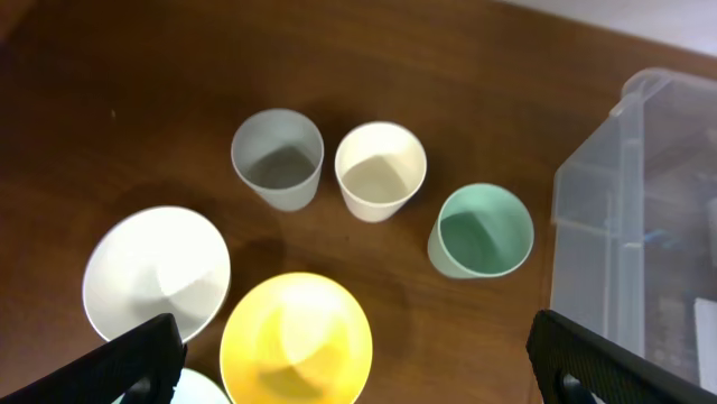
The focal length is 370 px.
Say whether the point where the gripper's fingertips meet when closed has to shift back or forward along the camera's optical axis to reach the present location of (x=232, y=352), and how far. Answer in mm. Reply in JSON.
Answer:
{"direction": "forward", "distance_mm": 205}

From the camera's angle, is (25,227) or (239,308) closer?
(239,308)

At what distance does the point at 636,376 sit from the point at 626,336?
20.6cm

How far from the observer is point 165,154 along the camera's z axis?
0.391 m

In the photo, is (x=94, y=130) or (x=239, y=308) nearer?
(x=239, y=308)

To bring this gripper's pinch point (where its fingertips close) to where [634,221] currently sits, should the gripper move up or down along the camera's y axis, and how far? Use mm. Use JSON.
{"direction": "up", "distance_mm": 21}

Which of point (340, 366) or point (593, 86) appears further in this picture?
point (593, 86)

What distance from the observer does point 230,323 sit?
0.984ft

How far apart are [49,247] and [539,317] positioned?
435 millimetres

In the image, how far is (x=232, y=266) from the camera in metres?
0.354

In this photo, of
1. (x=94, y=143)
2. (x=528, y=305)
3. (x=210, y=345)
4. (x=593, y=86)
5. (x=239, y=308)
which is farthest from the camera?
(x=593, y=86)

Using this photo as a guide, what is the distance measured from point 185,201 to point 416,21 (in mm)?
359

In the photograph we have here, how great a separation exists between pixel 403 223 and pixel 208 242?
189mm

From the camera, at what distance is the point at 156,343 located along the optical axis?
0.275 ft

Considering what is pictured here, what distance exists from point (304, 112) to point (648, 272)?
15.79 inches

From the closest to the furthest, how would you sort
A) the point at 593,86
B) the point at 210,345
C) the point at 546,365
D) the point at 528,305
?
1. the point at 546,365
2. the point at 210,345
3. the point at 528,305
4. the point at 593,86

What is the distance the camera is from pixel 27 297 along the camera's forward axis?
1.100ft

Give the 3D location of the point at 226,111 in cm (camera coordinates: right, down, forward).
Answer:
(-15.2, -10.4, 41.3)

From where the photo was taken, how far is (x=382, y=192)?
38.1 cm

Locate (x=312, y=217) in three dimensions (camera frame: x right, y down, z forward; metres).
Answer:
(-0.049, 0.014, 0.375)

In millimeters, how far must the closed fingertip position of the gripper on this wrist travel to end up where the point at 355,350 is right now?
238

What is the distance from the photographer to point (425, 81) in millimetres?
440

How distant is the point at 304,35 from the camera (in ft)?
1.497

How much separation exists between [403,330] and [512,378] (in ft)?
0.353

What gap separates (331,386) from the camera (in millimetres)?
317

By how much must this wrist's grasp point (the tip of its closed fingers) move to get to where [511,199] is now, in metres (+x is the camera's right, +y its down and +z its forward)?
(0.127, -0.037, 0.206)

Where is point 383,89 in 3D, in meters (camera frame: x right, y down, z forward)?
(0.028, -0.136, 0.434)
